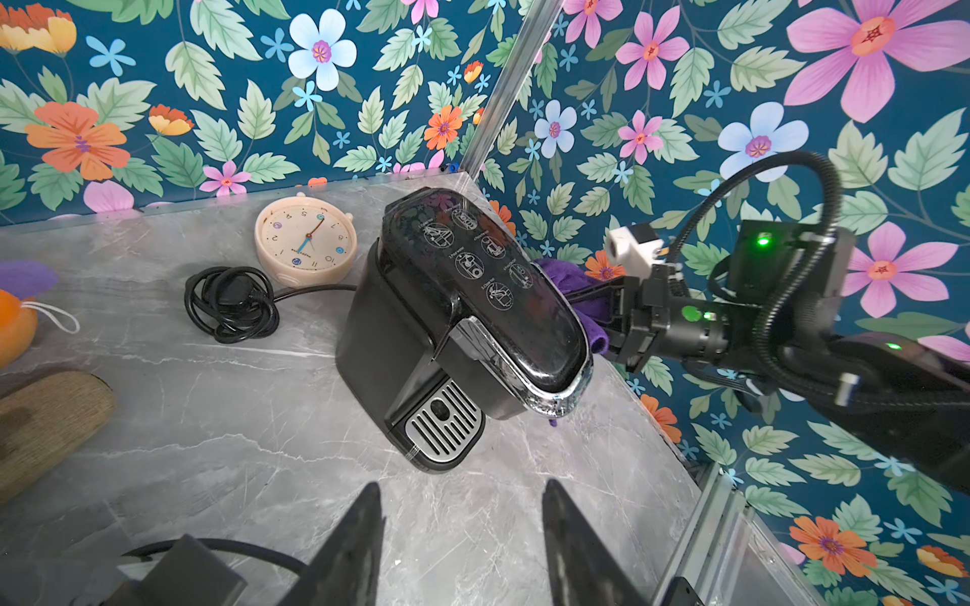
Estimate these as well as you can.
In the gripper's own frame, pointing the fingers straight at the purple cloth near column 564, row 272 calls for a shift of 10 cm right and 4 cm down.
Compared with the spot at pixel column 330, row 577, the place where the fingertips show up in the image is higher.
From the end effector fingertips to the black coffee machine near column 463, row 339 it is 15 cm.
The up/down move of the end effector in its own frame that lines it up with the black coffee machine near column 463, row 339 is 4 cm down.
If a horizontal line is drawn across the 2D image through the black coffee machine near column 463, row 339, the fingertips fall below it.
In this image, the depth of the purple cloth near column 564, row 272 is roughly 35 cm.
